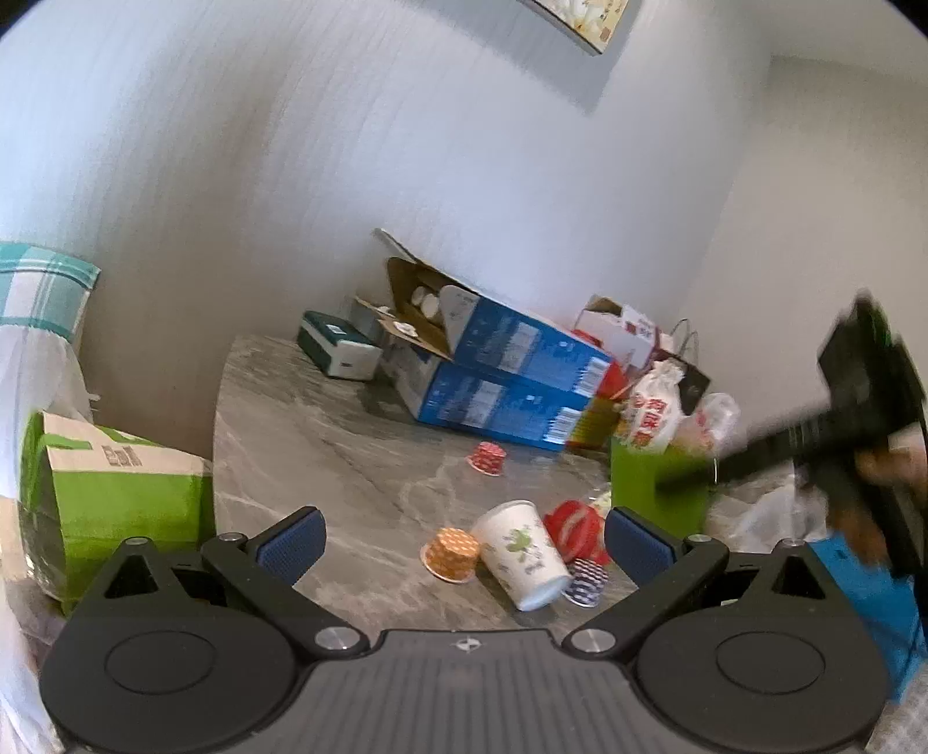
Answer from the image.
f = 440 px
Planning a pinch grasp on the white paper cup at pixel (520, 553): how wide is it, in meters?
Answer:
Approx. 0.058 meters.
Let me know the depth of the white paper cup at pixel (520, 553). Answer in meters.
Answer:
Approx. 0.345 meters.
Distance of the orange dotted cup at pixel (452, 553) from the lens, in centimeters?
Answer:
Approx. 34.6 centimeters.
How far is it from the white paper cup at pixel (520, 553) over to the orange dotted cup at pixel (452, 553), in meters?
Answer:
Approx. 0.056 meters.
